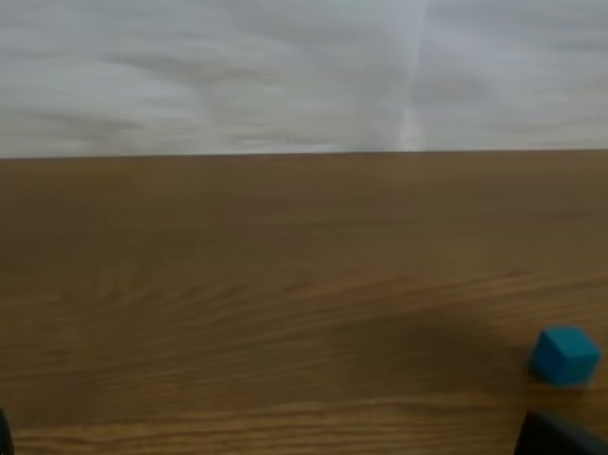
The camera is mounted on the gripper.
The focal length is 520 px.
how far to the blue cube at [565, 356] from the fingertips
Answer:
about 11.3 in
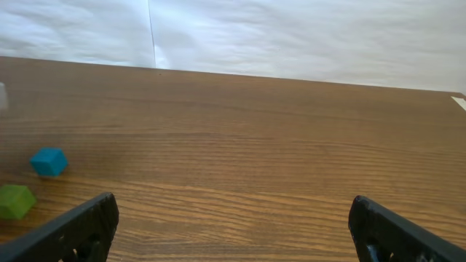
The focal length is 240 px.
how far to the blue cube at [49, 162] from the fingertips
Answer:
about 12.4 in
